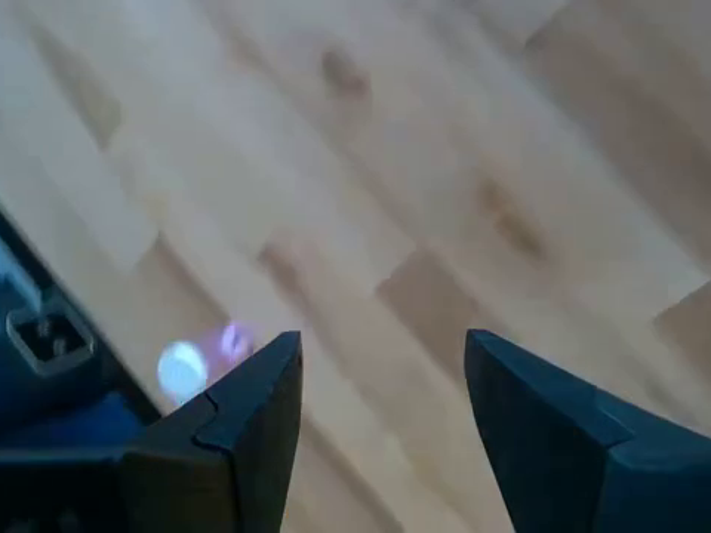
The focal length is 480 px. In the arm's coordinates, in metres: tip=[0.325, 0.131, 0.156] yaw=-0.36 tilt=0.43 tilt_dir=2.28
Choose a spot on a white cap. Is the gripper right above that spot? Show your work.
White cap: at (182, 369)
Spot straight below the gripper: (478, 257)
Offset right in the picture ≈ -0.193 m
Offset up in the picture ≈ -0.087 m
Picture right, in the arm's axes = (cos(yaw), sin(yaw)) = (cos(-0.36), sin(-0.36)) = (0.936, -0.352)
Picture up, in the arm's axes = (-sin(yaw), cos(yaw)) = (0.352, 0.936)
Move = offset right * picture right + offset up * picture up = -0.193 * (0.936, -0.352) + (-0.087) * (0.352, 0.936) = (-0.211, -0.013) m
New position = tip + move = (0.325, 0.131) + (-0.211, -0.013) = (0.114, 0.118) m
Length of the move = sqrt((-0.211)^2 + (-0.013)^2) = 0.211 m
Lined up (within 0.02 m)? 0.211 >= 0.02, so no
